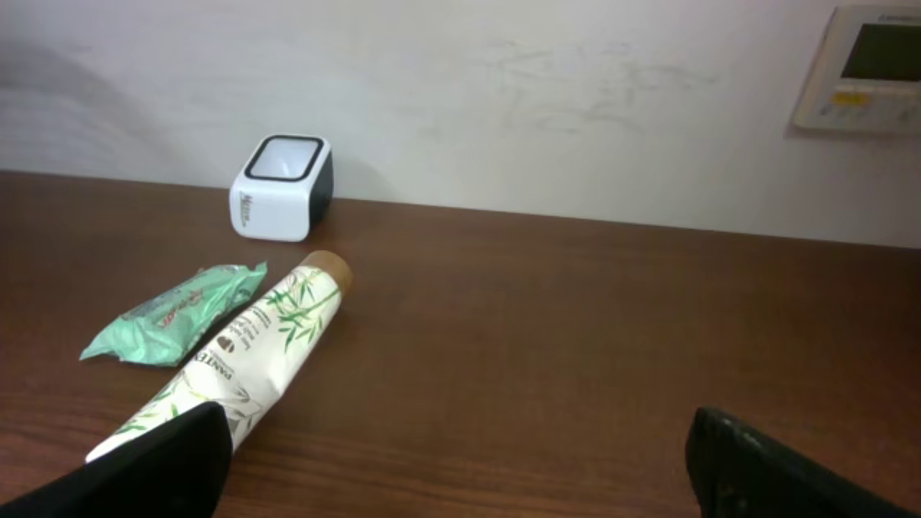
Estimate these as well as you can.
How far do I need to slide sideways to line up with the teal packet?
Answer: Lining my fingers up with the teal packet takes a sideways move of 0.214 meters left.
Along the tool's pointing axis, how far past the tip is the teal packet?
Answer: Moving straight along its axis, the tool tip reaches the level of the teal packet after 0.198 meters.
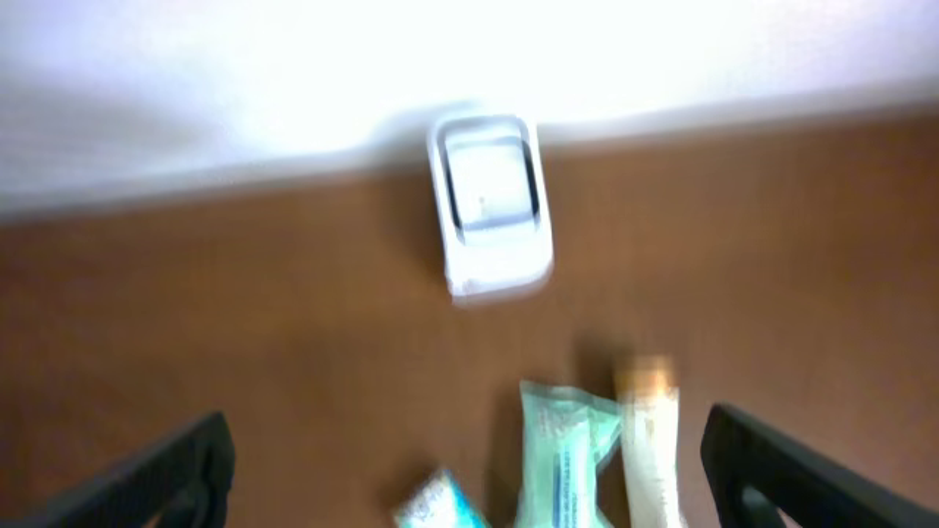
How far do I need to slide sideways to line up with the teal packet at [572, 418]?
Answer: Lining my fingers up with the teal packet at [572, 418] takes a sideways move of 0.075 meters right.
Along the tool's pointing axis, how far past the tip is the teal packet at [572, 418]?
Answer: Moving straight along its axis, the tool tip reaches the level of the teal packet at [572, 418] after 0.194 meters.
